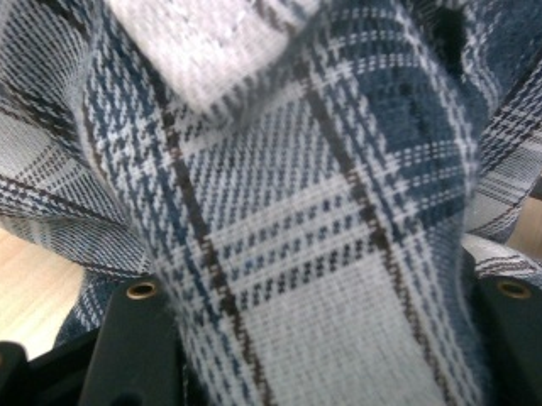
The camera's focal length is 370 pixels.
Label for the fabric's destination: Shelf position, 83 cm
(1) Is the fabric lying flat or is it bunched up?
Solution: The fabric is bunched up and creased.
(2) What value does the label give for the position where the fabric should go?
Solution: 83 cm
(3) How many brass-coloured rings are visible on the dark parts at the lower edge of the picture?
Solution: Two rings
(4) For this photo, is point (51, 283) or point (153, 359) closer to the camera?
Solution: Point (153, 359) is closer.
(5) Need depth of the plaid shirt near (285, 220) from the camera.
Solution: Looks like 2.3 inches.
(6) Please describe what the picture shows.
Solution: The picture shows a close view of blue, white and brown plaid fabric in front of dark gripper parts, with a light wood-coloured surface partly visible behind it.
